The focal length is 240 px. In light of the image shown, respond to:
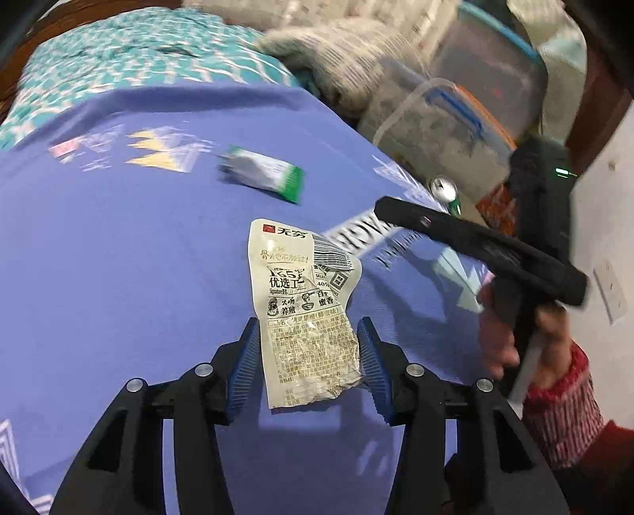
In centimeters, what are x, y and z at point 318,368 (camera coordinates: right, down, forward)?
(0.4, 5.4, 12.1)

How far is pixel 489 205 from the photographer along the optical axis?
1.02 meters

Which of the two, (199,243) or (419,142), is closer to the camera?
(199,243)

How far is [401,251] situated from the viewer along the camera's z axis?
249 mm

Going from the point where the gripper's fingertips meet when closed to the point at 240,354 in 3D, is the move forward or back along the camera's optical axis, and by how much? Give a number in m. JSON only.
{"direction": "back", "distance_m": 0.045}

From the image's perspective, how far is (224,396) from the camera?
0.07 metres

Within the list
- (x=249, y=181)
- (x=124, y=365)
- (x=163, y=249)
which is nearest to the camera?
(x=124, y=365)

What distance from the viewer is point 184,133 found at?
254 millimetres

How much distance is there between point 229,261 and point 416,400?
150 millimetres

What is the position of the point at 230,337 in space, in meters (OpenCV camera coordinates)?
(-0.050, 0.044, 0.141)

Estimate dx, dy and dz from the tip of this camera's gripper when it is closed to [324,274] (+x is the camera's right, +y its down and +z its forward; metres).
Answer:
(0.009, -0.030, 0.030)

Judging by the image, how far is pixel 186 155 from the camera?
22.7 cm

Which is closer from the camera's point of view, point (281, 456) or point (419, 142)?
point (281, 456)

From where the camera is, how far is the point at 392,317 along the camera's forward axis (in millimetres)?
196

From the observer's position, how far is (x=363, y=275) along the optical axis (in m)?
0.21

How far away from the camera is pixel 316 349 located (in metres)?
0.12

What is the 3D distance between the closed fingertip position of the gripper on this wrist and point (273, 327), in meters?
0.02

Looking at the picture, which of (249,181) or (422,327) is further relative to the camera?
(249,181)

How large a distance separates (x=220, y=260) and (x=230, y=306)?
0.04m

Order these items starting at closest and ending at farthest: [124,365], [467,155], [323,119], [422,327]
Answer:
1. [124,365]
2. [422,327]
3. [323,119]
4. [467,155]

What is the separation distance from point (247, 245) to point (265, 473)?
0.16 m

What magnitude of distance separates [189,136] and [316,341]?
29.0 centimetres

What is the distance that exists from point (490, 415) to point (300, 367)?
9.5cm

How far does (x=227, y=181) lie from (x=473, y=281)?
328mm

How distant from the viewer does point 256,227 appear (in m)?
0.18

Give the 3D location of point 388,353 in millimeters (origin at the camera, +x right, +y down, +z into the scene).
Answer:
(30, 34, 88)

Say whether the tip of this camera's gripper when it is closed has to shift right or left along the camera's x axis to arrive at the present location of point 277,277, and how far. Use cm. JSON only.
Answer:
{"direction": "left", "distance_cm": 2.1}
